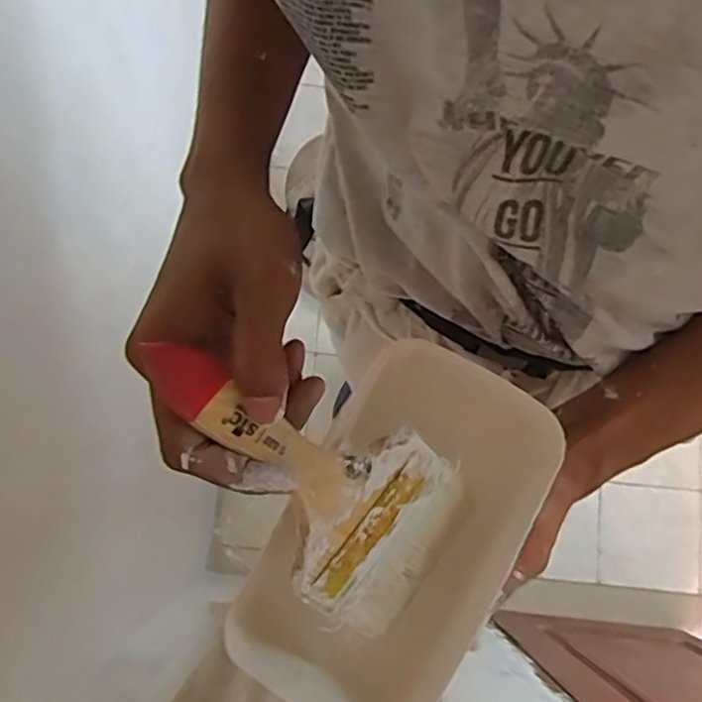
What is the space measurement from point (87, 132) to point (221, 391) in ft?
2.132

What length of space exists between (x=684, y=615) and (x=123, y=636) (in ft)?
5.317

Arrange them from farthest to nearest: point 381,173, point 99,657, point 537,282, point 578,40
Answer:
point 99,657 → point 381,173 → point 537,282 → point 578,40

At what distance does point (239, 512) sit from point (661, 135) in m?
1.944

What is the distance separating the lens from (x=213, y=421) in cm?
26.0

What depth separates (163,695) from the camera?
35.55 inches

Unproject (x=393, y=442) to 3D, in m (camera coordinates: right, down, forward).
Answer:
(0.020, 0.045, 0.322)

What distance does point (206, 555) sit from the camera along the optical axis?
74.39 inches

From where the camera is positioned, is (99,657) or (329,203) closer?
(329,203)

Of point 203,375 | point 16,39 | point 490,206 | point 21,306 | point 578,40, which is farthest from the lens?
point 21,306

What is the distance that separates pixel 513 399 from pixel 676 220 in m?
0.116

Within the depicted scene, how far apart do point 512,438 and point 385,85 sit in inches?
7.76

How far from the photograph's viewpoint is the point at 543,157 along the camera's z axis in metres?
0.274

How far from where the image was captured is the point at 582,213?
0.292 m

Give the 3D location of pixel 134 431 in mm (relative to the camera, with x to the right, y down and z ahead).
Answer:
(-319, 119, 975)

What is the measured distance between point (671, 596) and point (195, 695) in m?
1.612

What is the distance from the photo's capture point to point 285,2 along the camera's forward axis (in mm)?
281

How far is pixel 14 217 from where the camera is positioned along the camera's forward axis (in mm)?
704

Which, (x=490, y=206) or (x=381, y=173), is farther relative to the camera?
(x=381, y=173)

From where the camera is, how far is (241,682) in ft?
2.640

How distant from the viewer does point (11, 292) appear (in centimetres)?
72.5

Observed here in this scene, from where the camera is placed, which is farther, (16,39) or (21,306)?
(21,306)

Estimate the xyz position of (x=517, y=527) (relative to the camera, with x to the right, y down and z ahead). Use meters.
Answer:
(0.083, 0.088, 0.330)
